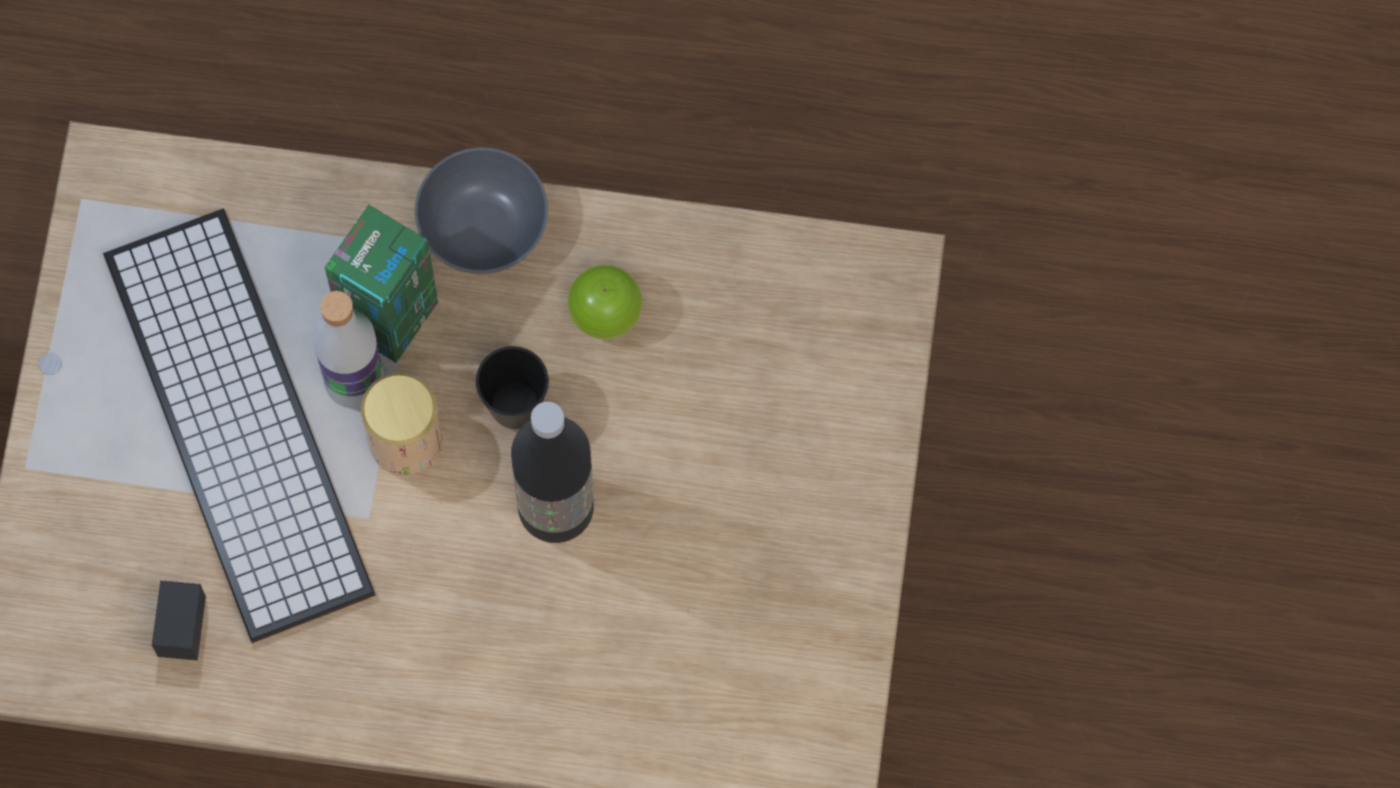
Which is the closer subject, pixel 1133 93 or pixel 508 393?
pixel 508 393

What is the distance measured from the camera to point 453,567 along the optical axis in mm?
3879

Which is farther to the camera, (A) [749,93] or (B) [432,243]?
(A) [749,93]

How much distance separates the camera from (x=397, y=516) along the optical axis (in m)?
3.894

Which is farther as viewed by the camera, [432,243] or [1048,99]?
[1048,99]

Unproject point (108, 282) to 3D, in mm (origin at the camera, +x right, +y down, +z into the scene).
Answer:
(-597, -113, 3964)

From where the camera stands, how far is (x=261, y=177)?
4000 mm

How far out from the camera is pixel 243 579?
12.650 ft

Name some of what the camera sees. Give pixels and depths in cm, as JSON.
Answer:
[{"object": "coin", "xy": [50, 363], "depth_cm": 393.6}, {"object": "box", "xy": [385, 278], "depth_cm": 376.9}]

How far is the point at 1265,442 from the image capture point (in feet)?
15.813

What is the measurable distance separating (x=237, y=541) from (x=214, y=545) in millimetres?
24

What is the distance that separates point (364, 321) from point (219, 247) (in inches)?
9.68

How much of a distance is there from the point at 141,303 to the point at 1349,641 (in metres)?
1.616

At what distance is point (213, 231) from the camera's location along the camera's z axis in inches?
156.05

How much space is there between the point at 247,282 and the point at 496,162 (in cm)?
27.8

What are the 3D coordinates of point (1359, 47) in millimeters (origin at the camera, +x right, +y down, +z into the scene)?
(836, -439, 4977)

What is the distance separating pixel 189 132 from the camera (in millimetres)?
4928

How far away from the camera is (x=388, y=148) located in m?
4.924
